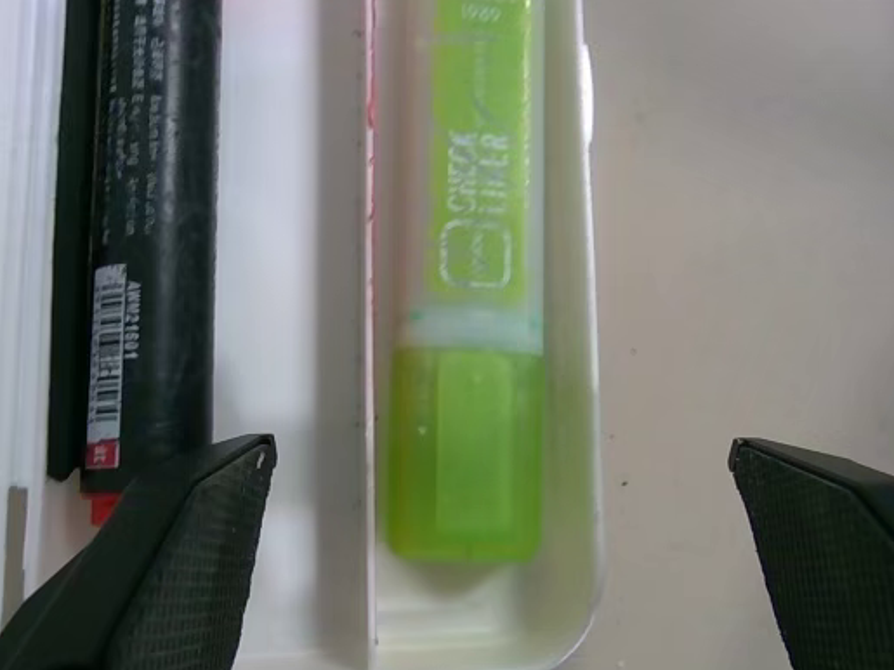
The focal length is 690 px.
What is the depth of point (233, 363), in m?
0.126
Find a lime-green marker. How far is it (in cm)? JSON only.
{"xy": [467, 360], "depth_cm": 12.2}
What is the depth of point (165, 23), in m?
0.118
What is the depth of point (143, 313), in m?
0.113
